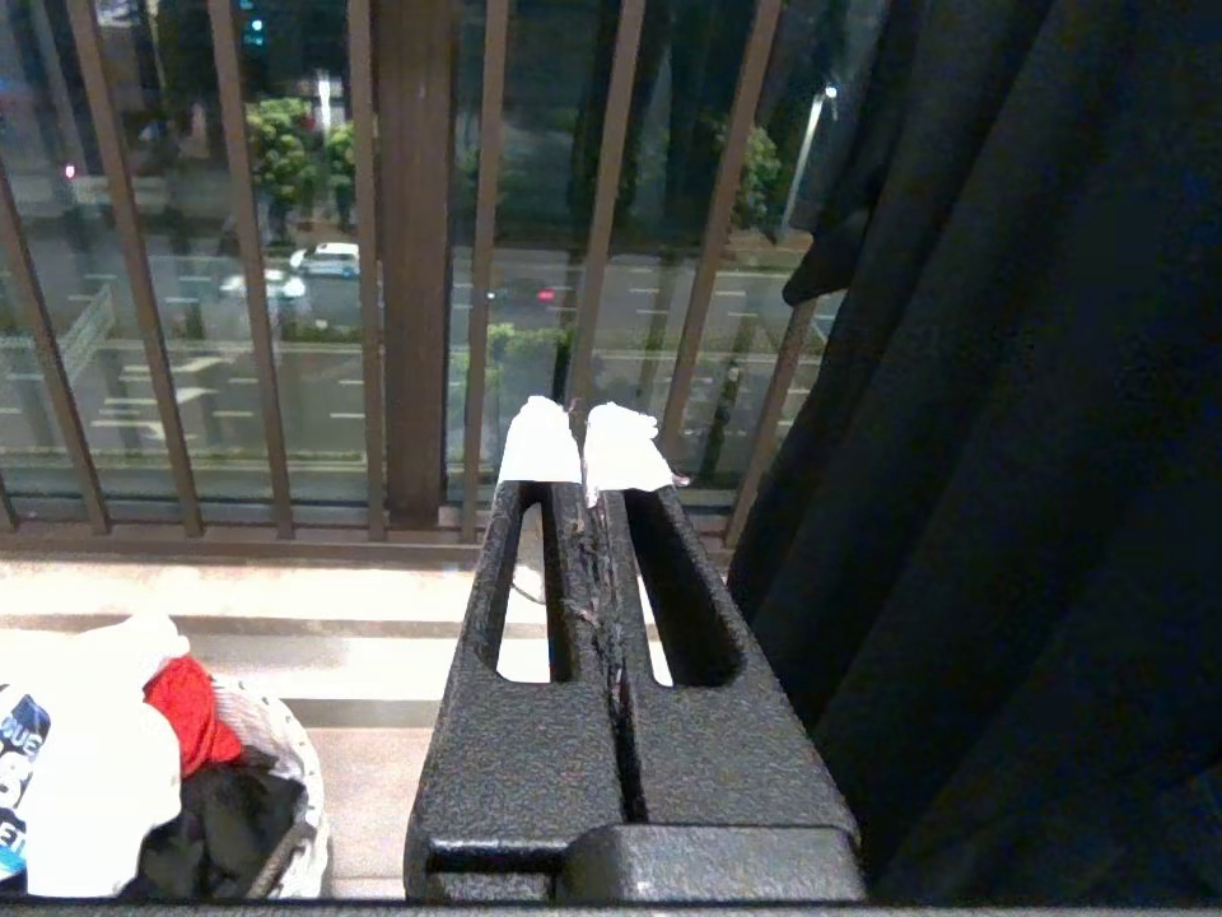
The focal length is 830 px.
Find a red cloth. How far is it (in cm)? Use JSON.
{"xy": [178, 692], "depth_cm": 84.5}
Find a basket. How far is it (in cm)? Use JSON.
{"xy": [252, 711], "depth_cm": 84.4}
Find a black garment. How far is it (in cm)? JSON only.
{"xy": [206, 851], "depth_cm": 77.2}
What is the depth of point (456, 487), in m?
1.152
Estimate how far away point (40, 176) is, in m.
0.881
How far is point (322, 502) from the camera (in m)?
1.159
